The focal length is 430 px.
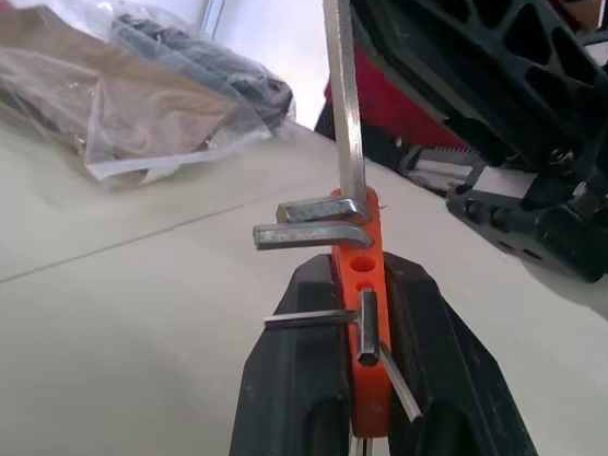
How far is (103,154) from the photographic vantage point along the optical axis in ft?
0.84

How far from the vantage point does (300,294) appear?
7.4cm

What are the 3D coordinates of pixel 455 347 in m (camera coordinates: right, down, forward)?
(0.022, 0.018, 0.063)

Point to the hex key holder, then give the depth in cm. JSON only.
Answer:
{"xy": [364, 306], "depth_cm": 6.7}

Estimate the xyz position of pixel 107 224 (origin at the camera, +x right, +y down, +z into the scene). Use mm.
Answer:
(-112, -2, 247)

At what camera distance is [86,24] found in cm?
41.0

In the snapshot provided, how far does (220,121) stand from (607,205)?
0.32m

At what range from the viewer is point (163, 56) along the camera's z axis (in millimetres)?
449

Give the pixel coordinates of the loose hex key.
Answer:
(342,88)

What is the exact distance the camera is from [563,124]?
88mm

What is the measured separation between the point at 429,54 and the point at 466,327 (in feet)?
0.16

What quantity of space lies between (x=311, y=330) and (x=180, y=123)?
0.31 meters

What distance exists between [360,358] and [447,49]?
0.189 ft

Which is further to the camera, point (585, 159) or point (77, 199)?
point (77, 199)

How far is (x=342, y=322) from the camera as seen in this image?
0.218 ft

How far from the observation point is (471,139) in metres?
0.10

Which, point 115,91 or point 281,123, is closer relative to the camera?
point 115,91

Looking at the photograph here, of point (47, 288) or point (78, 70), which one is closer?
point (47, 288)

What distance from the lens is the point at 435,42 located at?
78 millimetres
